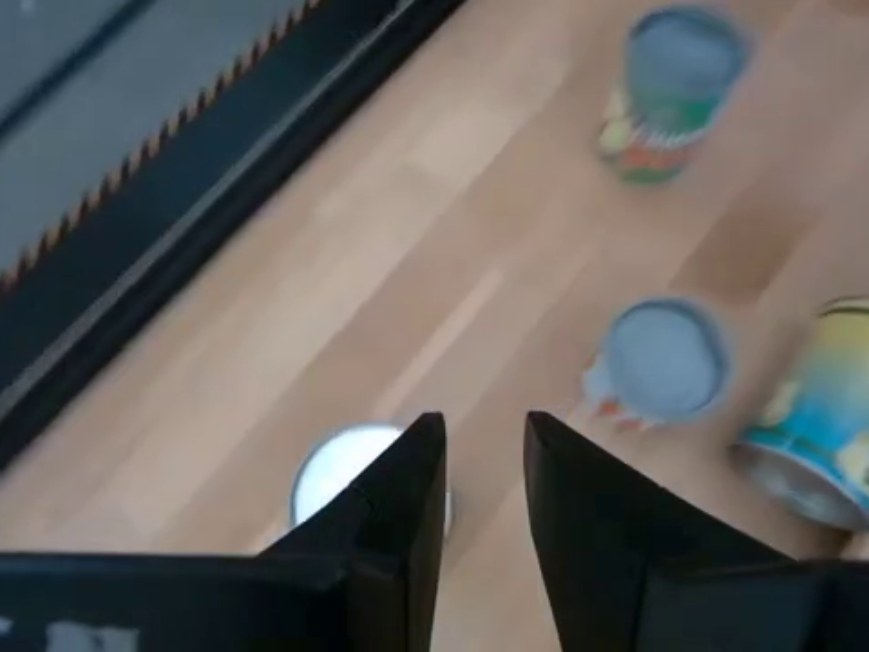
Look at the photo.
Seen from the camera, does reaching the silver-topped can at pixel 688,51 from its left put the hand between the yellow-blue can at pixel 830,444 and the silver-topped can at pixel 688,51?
no

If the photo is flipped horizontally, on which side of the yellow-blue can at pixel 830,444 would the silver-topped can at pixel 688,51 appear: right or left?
right

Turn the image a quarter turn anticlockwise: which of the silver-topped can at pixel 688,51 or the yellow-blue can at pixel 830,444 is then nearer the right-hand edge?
the yellow-blue can

